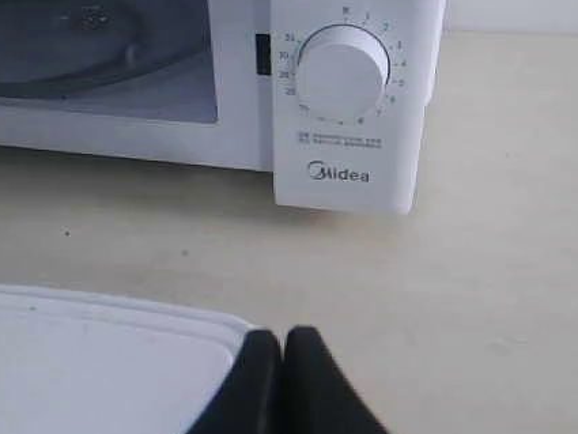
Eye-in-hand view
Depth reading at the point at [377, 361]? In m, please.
0.333m
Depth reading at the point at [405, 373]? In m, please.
0.327m
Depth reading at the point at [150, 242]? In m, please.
0.404m
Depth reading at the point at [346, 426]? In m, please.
0.084m
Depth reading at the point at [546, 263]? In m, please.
0.387m
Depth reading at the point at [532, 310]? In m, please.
0.359m
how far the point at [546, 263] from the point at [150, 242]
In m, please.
0.232m
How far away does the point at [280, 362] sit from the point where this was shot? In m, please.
0.102m
